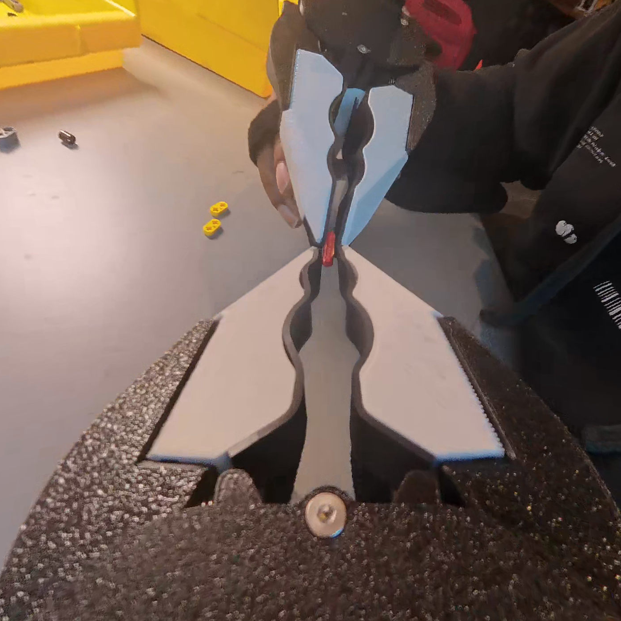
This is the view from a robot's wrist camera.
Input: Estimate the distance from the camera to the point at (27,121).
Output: I'd say 28.4 centimeters.
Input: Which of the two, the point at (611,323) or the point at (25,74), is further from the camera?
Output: It's the point at (25,74).
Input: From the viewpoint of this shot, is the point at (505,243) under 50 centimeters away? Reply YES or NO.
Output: YES.
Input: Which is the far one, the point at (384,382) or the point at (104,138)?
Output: Probably the point at (104,138).
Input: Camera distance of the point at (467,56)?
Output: I'd say 88.6 centimeters.
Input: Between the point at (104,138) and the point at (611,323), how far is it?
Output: It's about 38.6 centimeters.
